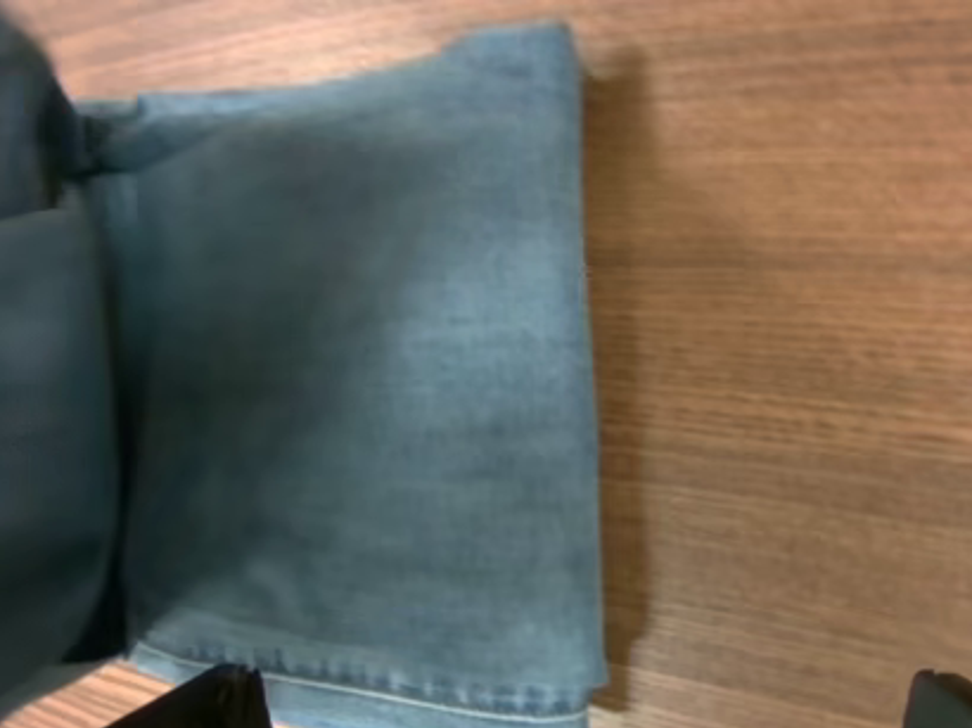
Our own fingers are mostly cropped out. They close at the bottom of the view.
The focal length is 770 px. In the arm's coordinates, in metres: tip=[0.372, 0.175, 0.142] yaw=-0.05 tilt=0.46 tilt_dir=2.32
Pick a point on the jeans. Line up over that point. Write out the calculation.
Jeans: at (216, 418)
Going straight down, the gripper lands at: (753, 486)
Offset right in the image ~ -0.188 m
Offset up in the image ~ 0.016 m
Image right, in the arm's axes = (cos(yaw), sin(yaw)) = (cos(-0.05), sin(-0.05)) = (0.999, -0.050)
Image up, in the arm's axes = (-sin(yaw), cos(yaw)) = (0.050, 0.999)
Move = offset right * image right + offset up * image up = -0.188 * (0.999, -0.050) + 0.016 * (0.050, 0.999) = (-0.187, 0.025) m
Target = tip + move = (0.372, 0.175) + (-0.187, 0.025) = (0.185, 0.200) m
Distance to move = sqrt((-0.187)**2 + 0.025**2) = 0.189 m
Lined up before moving (within 0.02 m)? 0.189 >= 0.02, so no
